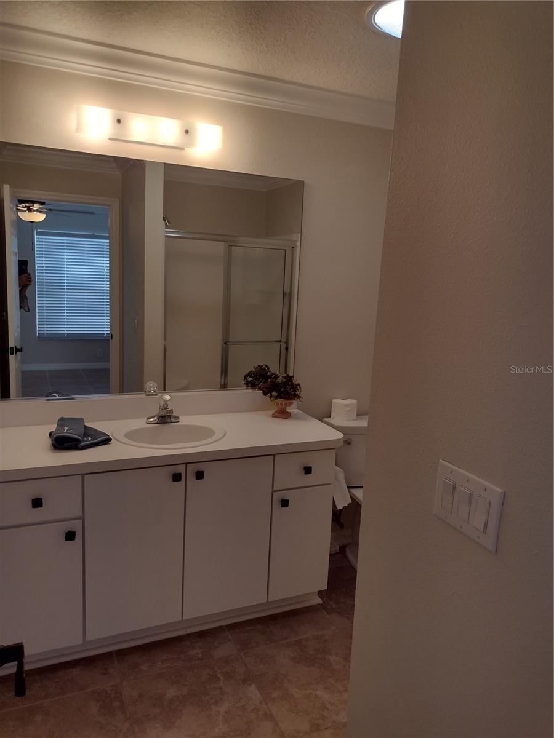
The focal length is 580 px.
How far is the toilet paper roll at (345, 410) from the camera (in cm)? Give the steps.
Edges: (330, 410), (357, 410)
Physical size ≈ 13.8 cm
Size in pixels = 357 − 330 = 27 px
Depth = focal length × physical size ÷ size in pixels = 580 × 13.8 ÷ 27 = 296.4 cm
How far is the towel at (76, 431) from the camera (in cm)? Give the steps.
Edges: (48, 437), (111, 437)
Physical size ≈ 24.6 cm
Size in pixels = 111 − 48 = 63 px
Depth = focal length × physical size ÷ size in pixels = 580 × 24.6 ÷ 63 = 226.5 cm
